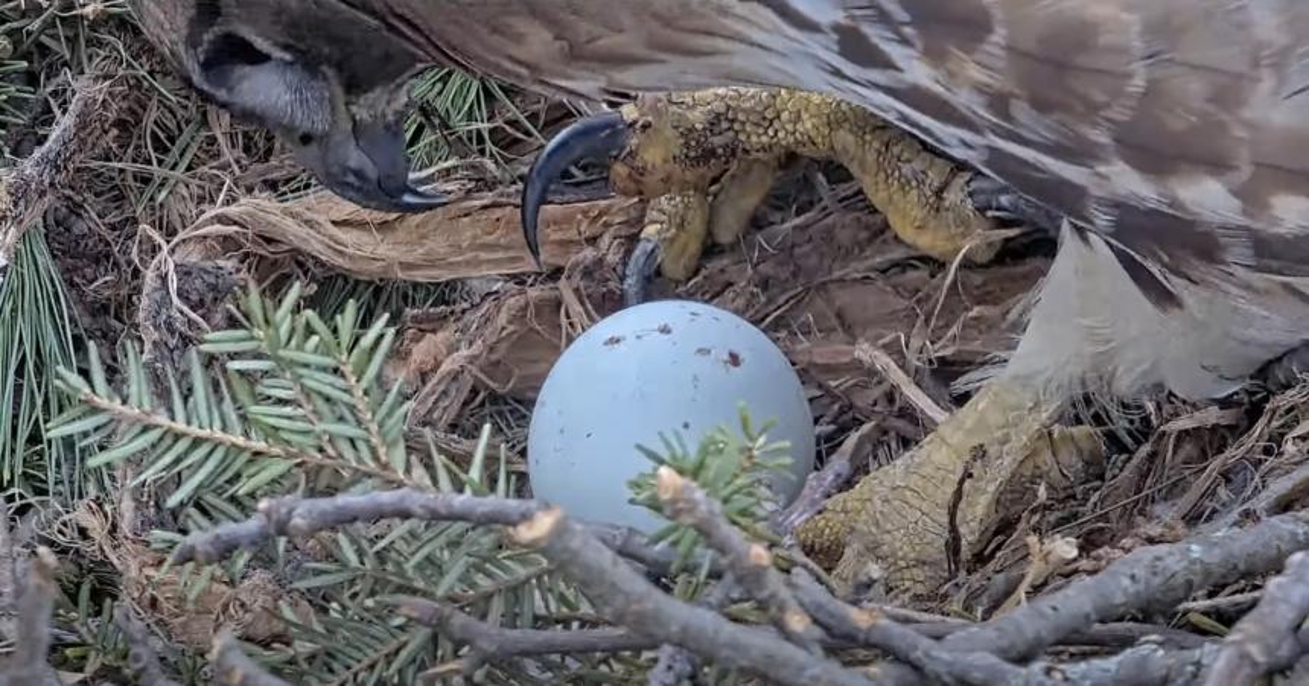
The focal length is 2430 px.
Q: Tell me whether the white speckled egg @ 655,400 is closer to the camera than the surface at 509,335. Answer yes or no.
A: Yes
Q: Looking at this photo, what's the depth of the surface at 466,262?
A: 53.9 cm
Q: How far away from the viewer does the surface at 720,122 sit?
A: 50.2 cm
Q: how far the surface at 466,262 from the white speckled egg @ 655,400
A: 10.8 cm
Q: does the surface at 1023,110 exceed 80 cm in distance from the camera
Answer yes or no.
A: No
